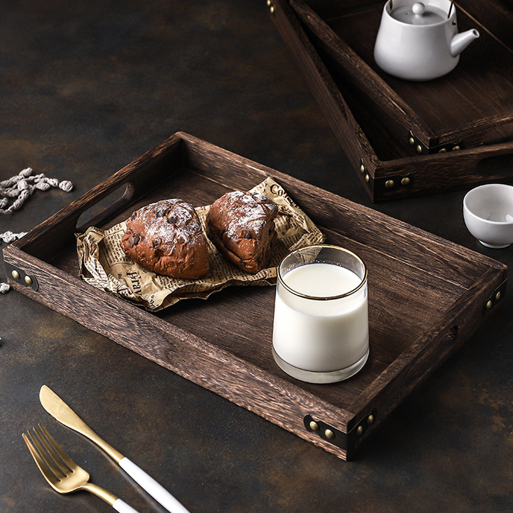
real length of the rectangular wooden food tray located at (241, 319)?

412 mm

What would you say the width of the chocolate chip scone located at (167, 240) is?

81 mm

Before I do anything, I need to know how wide the glass of milk is.

76 mm

Say the depth of the glass of milk.

877 mm

